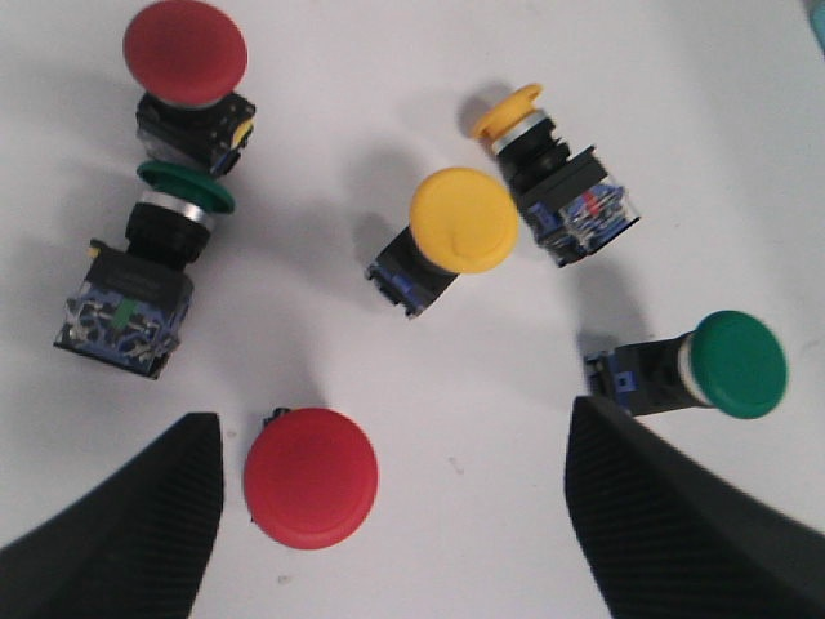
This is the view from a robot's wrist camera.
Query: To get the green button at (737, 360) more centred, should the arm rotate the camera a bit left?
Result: No.
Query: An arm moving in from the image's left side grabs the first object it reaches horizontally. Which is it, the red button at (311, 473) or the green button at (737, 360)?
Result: The red button.
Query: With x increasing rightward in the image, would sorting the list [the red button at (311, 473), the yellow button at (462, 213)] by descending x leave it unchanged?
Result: No.
